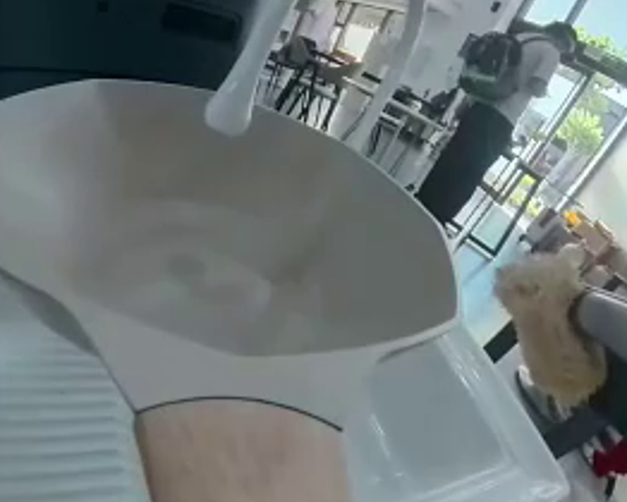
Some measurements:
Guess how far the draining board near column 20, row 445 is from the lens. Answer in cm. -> 18.6 centimetres
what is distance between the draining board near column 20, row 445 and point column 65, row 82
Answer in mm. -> 513 millimetres
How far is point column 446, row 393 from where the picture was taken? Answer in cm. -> 42.4 centimetres
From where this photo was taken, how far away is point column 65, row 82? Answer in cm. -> 47.6 centimetres
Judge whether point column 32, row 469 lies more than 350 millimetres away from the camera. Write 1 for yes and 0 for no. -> 0
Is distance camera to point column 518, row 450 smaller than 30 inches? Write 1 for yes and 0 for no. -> 1
